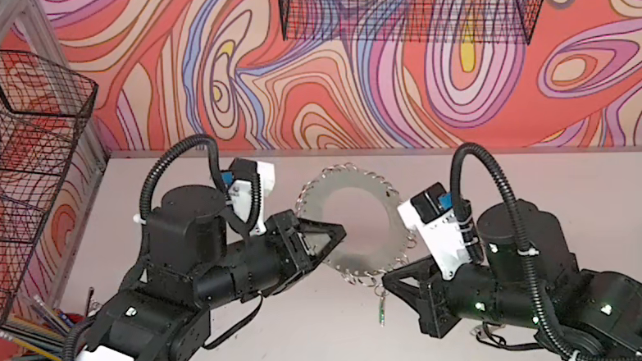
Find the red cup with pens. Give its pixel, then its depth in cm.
(47, 336), 85.2 cm
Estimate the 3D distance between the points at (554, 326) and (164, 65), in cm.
88.5
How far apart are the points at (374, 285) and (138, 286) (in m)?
0.263
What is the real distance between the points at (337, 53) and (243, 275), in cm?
64.0
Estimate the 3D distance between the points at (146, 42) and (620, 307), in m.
0.928
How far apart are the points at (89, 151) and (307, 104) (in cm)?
45.8
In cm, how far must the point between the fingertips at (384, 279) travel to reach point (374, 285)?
1.4
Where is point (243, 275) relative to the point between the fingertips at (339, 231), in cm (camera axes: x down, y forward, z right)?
3.9, -10.5, -9.1
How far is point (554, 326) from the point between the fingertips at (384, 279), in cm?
22.9
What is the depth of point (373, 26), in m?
1.084
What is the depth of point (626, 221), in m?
1.117
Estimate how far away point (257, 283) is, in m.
0.609
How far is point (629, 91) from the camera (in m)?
1.188
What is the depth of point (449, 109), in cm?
121.4
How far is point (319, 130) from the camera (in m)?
1.251
